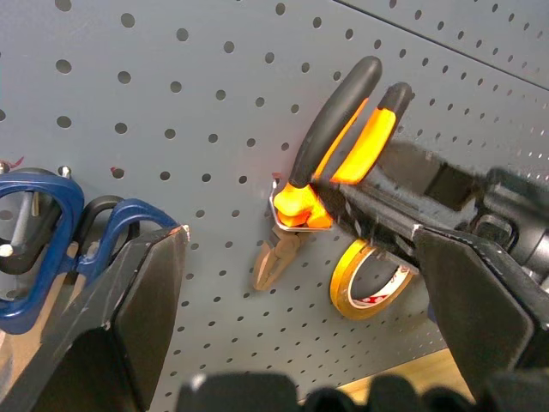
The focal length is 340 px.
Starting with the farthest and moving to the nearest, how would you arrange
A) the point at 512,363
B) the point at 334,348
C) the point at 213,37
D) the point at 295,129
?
the point at 334,348 > the point at 295,129 > the point at 213,37 > the point at 512,363

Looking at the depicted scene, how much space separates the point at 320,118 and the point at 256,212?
7.9 cm

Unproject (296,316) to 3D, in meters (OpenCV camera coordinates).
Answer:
(0.020, 0.098, 0.304)

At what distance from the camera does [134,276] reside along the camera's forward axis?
7.2 cm

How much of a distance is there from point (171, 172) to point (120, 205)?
3.5 cm

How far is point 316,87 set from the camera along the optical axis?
0.683ft

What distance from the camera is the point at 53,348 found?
5.7cm

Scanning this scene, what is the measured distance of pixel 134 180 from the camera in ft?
0.597

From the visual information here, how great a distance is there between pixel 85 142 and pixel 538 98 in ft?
1.285

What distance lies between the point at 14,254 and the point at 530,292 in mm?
179

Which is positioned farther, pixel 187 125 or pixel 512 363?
pixel 187 125

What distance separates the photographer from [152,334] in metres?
0.076

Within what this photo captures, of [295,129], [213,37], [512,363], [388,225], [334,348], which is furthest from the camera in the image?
[334,348]

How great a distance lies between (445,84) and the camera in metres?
0.259

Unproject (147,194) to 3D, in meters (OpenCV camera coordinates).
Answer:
(-0.070, -0.007, 0.189)

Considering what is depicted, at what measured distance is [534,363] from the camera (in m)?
0.062

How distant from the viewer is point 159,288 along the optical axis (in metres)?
0.081

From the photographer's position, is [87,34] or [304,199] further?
[304,199]

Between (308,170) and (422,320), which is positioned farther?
(422,320)

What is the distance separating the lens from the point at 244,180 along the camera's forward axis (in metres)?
0.217

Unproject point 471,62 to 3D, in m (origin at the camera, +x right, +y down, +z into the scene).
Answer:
(0.154, -0.113, 0.261)

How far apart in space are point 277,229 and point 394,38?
5.73 inches

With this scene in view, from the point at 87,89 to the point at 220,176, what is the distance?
8.2cm
